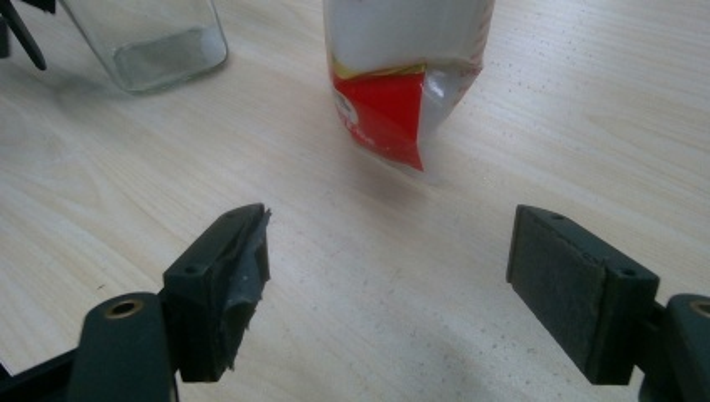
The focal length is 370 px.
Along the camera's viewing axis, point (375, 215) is 17.0 cm out.
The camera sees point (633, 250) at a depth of 15.4 cm.
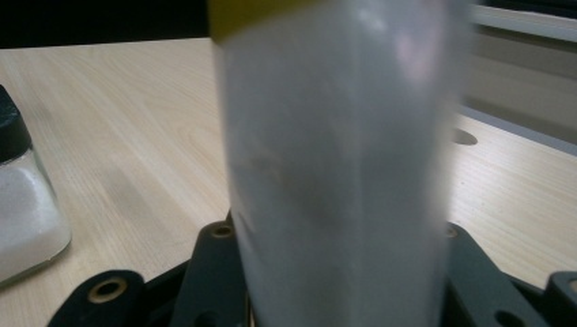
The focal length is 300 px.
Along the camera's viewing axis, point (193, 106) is 35.5 cm out.
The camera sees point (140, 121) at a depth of 31.1 cm.
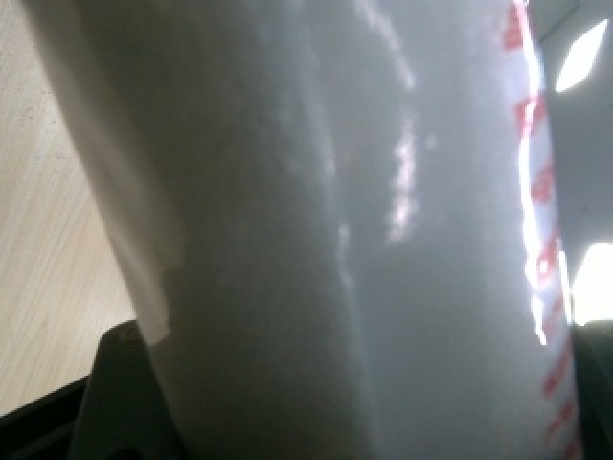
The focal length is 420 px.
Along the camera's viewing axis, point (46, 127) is 21.4 cm out.
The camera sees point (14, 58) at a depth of 18.0 cm.
